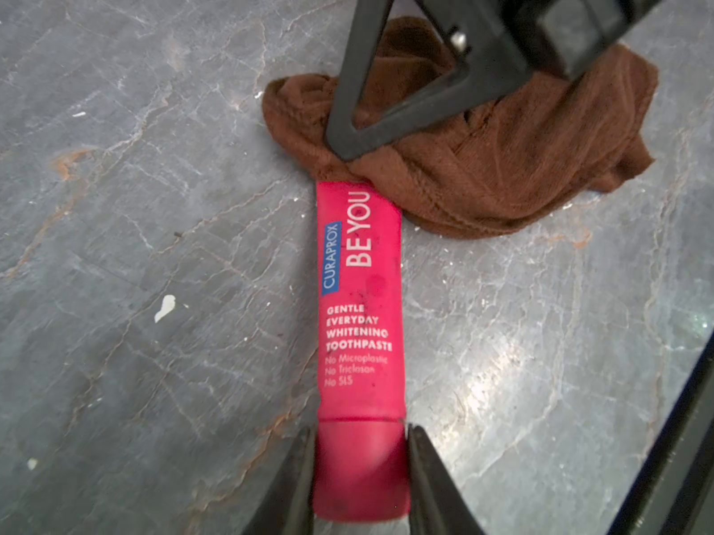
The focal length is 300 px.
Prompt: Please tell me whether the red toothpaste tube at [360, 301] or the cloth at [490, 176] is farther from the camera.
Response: the cloth

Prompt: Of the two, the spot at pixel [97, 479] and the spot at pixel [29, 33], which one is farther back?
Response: the spot at pixel [29, 33]

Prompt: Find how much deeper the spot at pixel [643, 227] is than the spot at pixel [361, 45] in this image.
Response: 2.2in

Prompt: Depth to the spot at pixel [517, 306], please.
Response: 5.7in

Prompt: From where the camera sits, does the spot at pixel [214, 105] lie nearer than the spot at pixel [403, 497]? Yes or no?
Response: no

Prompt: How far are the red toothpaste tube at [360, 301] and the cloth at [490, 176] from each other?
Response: 3.4in

